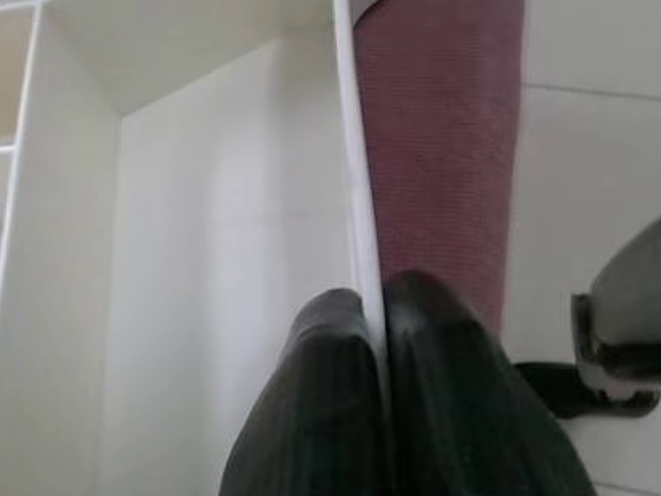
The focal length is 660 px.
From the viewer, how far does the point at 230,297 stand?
14.4 cm

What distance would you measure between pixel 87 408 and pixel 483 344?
94mm

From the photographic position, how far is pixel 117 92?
0.587 feet

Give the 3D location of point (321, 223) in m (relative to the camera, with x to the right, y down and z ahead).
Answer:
(-0.002, -0.005, 0.150)

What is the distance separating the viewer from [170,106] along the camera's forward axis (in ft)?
0.58

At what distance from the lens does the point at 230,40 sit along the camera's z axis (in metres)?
0.18

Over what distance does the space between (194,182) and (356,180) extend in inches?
2.15

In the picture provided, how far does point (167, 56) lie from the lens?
0.18 metres

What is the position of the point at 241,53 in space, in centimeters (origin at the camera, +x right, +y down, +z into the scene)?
(-2.5, -5.4, 18.3)

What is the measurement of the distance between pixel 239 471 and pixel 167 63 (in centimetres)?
13.7

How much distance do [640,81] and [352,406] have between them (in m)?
0.91

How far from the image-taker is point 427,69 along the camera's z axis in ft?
0.60

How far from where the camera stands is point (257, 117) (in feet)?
0.56

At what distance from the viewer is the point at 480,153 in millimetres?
175

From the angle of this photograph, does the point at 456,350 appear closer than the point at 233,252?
Yes

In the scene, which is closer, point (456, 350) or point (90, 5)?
point (456, 350)

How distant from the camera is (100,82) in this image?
0.18 m

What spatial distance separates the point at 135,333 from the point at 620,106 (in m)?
0.84

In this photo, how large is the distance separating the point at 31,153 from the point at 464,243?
0.11m

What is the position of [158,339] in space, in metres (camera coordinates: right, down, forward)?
(-0.038, 0.020, 0.144)
